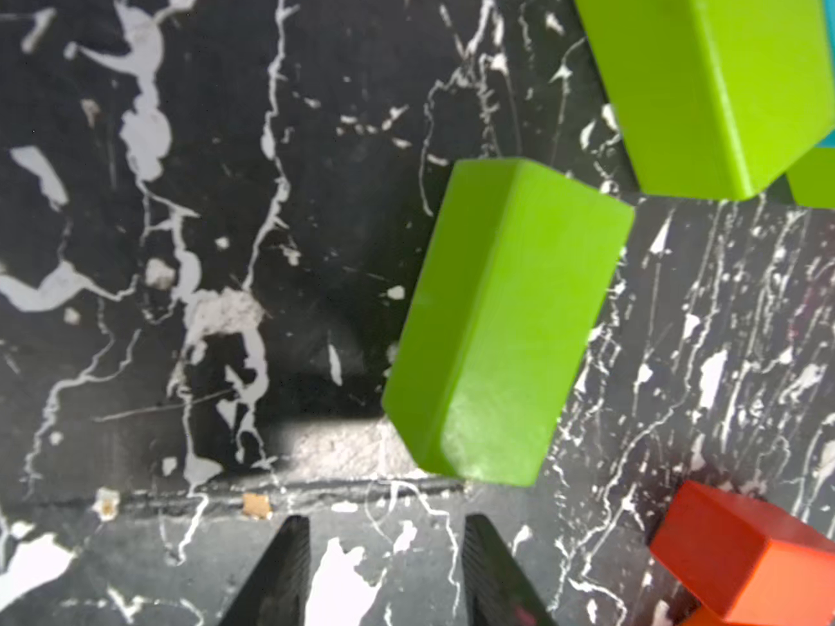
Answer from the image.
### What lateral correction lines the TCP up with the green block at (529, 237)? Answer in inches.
right by 1.0

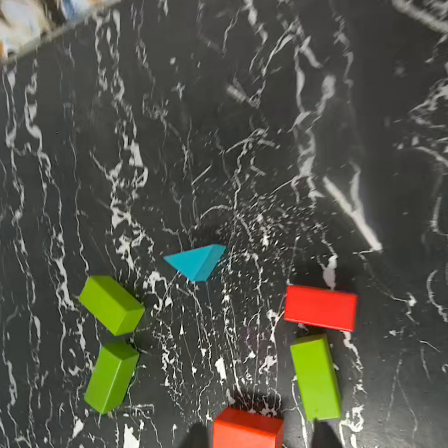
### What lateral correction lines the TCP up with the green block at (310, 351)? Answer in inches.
right by 1.4

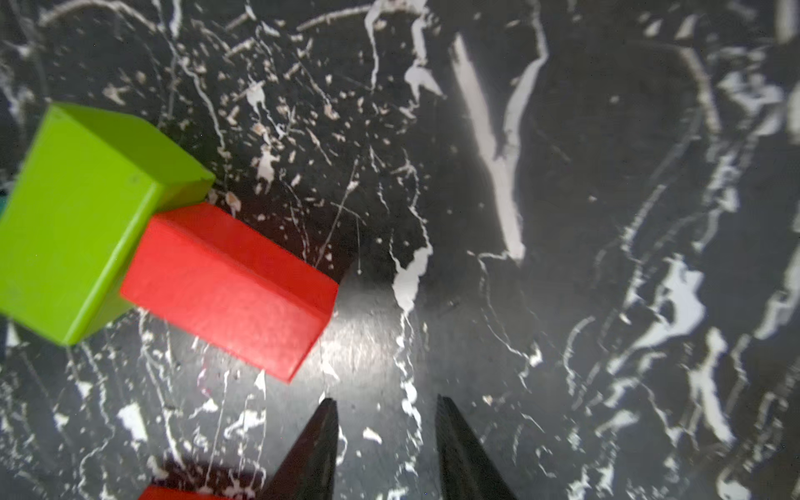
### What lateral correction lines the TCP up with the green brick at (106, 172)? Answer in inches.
left by 2.9

